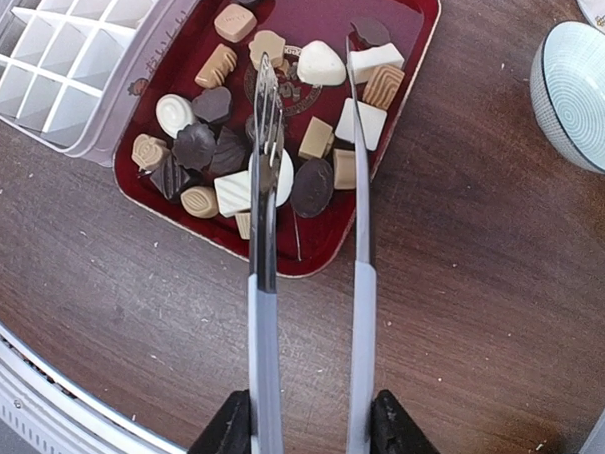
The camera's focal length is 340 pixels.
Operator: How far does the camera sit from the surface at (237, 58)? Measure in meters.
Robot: 0.221
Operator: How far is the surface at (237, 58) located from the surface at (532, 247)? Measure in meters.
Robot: 0.258
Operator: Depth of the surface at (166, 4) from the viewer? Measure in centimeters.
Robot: 17.7
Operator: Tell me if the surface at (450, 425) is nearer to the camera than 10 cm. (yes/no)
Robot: No
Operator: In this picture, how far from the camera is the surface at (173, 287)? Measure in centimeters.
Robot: 22.7
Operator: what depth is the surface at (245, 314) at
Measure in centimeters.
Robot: 22.5
